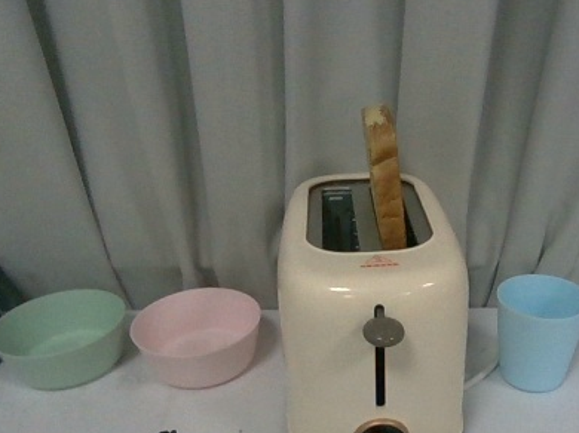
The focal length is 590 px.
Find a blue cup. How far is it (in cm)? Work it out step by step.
Position in the image: (524, 338)
Edges: (544, 275), (544, 390)
Span in pixels = 390 - 275 = 115 px
Real span ~ 9.8 cm
Distance from the camera = focal length * real span / span in pixels = 590 * 9.8 / 115 = 50.3 cm
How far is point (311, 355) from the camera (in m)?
0.372
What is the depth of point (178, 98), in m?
0.488
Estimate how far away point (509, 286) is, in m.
0.494
